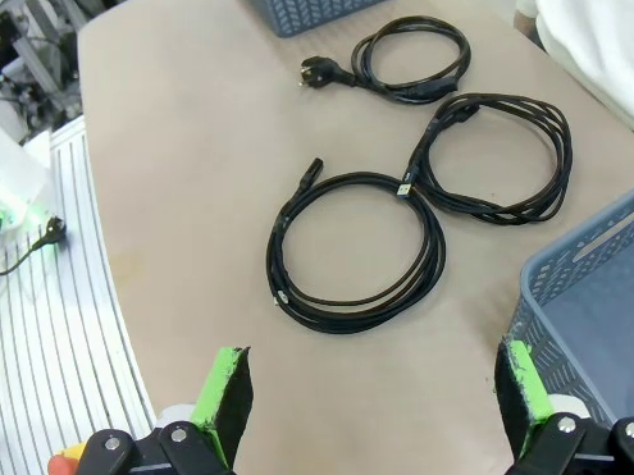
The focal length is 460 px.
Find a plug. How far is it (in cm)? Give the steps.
Position in the image: (320, 72)
Endpoints: (301, 72), (347, 72)
Size in the image = 347 - 301 = 46 px
True size ≈ 5.6 cm
Distance = focal length * true size / size in the image = 460 * 5.6 / 46 = 56.0 cm
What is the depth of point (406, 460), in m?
0.34
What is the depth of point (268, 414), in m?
0.37
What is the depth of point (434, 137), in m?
0.49
